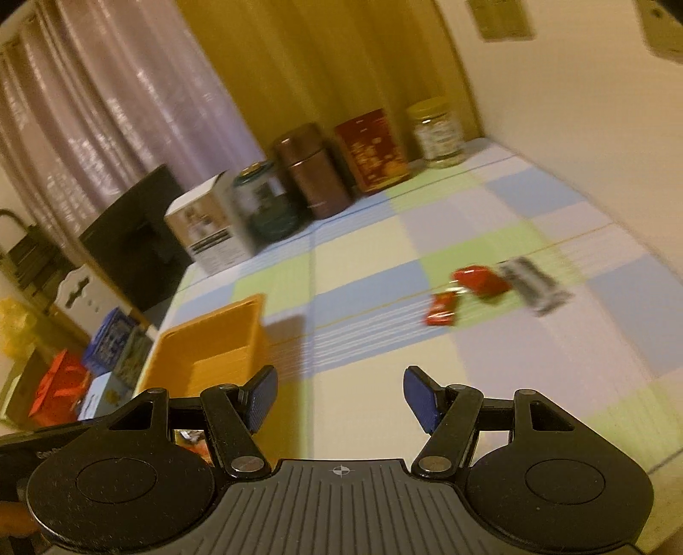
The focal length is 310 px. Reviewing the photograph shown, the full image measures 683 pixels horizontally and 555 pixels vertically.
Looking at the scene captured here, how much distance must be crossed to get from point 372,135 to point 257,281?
14.44 inches

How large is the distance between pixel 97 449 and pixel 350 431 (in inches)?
11.12

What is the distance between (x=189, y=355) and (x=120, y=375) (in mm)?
563

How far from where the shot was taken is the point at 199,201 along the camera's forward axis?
0.591m

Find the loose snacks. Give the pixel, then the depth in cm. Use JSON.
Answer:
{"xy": [482, 281], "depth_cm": 31.9}

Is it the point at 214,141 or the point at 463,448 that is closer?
the point at 463,448

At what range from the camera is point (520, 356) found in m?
0.275

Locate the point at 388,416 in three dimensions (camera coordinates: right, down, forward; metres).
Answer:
(0.047, 0.121, 0.298)

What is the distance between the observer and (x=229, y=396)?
92mm

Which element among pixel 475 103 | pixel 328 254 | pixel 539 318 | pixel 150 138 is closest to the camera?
pixel 539 318

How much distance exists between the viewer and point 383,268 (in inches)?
18.53

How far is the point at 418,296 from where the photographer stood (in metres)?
0.398

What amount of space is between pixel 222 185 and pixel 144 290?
583 mm

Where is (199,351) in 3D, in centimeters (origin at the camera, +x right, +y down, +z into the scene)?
(-23.1, 9.3, 48.3)

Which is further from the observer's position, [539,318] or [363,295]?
[363,295]

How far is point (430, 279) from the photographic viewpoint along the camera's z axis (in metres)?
0.410

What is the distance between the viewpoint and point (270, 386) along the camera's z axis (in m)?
0.120

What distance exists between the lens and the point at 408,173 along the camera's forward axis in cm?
63.2
